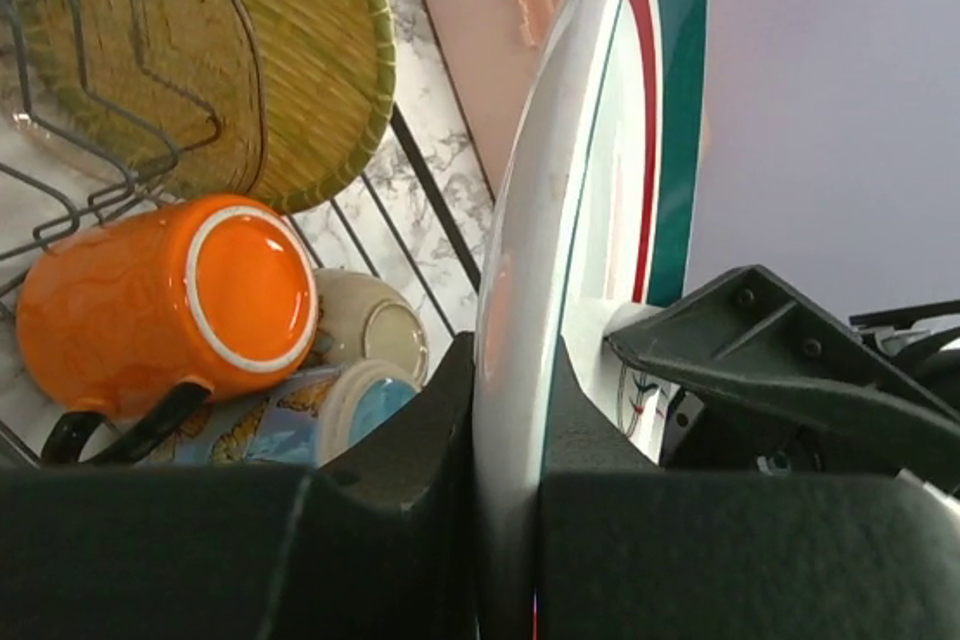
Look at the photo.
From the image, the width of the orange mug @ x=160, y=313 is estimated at 8 cm.
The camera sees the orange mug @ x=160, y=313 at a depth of 25 cm.
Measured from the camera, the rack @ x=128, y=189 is 33 cm away.
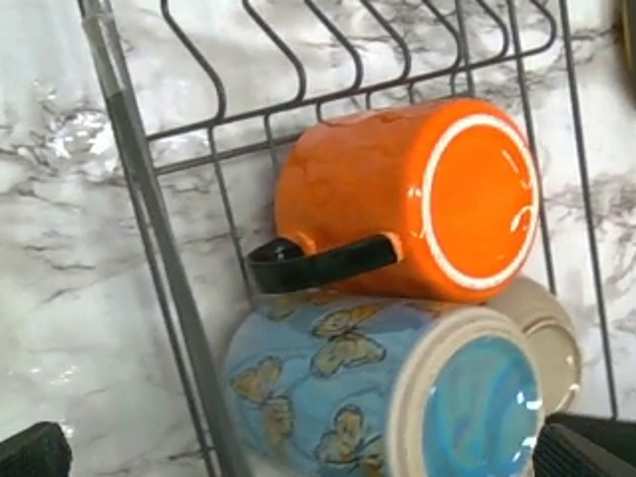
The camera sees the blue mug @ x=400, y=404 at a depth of 26 cm.
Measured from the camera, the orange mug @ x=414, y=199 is 29 cm away.
